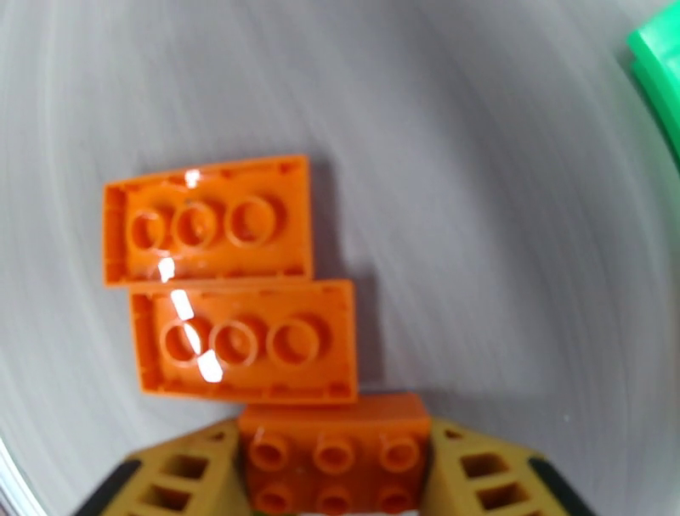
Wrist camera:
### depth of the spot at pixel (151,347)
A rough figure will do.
4 in

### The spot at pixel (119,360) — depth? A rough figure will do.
4 in

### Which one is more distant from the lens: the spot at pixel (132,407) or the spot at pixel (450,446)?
the spot at pixel (132,407)

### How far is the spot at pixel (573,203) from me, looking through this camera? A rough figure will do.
4 in

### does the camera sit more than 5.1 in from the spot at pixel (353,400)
no

